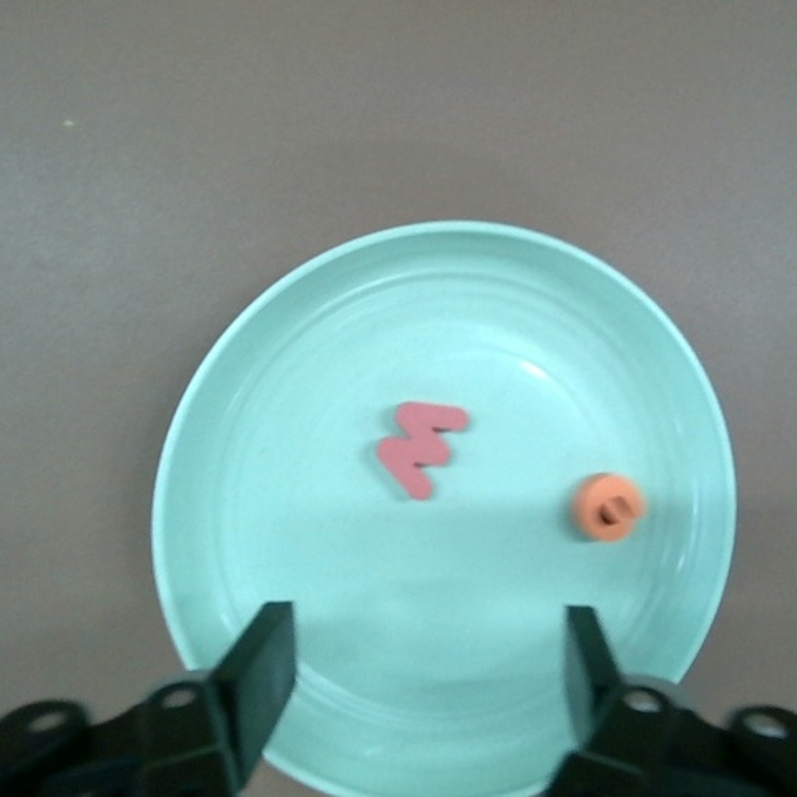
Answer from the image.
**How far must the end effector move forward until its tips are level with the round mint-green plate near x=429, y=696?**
2.5 in

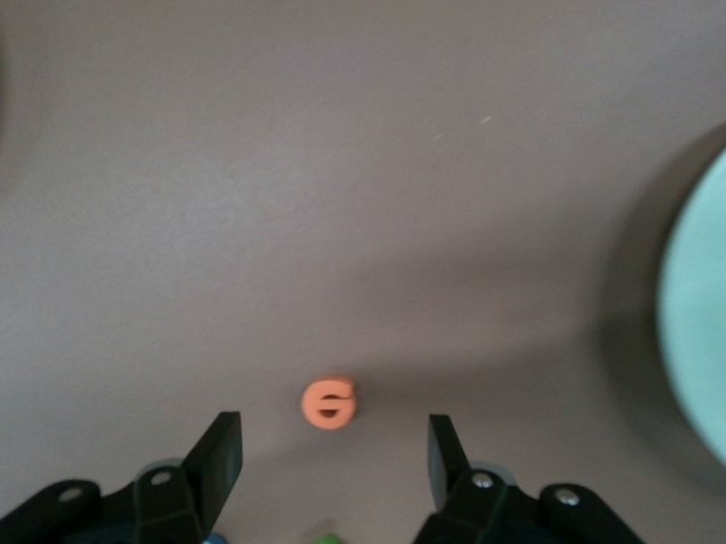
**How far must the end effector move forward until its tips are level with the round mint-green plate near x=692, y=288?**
1.4 in

